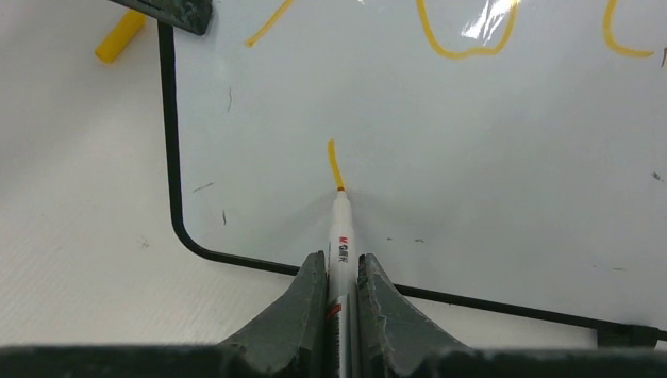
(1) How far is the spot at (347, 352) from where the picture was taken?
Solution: 10.1 centimetres
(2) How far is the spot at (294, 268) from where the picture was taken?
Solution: 23.6 centimetres
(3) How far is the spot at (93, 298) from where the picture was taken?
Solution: 24.2 centimetres
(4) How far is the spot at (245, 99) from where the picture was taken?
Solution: 20.2 centimetres
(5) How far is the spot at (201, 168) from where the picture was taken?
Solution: 22.1 centimetres
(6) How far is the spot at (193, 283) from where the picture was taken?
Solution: 24.8 centimetres
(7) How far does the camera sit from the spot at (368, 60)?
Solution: 18.6 centimetres
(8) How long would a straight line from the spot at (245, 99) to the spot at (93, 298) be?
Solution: 13.6 centimetres
